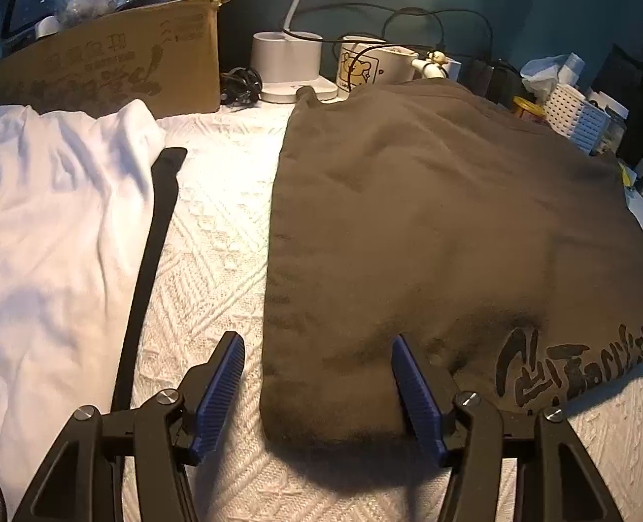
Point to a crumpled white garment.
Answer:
[26,242]

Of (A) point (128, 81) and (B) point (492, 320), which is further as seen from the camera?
(A) point (128, 81)

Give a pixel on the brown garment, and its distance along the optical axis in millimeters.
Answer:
[420, 242], 165 millimeters

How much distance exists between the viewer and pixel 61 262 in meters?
0.12

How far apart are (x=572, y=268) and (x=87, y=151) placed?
37.3cm

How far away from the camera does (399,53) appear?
27.9cm

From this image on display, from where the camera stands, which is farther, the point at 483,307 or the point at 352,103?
the point at 352,103

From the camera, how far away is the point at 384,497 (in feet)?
0.31

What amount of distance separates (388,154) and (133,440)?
0.749 ft

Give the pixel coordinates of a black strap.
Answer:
[149,256]

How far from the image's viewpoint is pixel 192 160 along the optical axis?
8.60 inches

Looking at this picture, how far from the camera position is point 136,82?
21.0 centimetres

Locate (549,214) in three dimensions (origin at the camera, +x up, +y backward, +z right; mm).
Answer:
(42, -215, 206)

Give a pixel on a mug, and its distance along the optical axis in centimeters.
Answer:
(366,67), 29.4 centimeters

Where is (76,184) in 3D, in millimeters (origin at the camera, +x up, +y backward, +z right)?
(54, -158, -173)

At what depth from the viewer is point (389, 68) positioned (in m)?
0.29

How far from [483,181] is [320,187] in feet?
0.46

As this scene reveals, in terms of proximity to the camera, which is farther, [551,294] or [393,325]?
[551,294]

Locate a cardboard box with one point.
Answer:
[115, 69]

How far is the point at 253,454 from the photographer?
10.3cm

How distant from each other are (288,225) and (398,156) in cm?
10.5

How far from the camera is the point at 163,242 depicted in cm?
16.3

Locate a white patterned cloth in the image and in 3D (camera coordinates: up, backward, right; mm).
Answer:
(223,242), at (11, -170, -57)
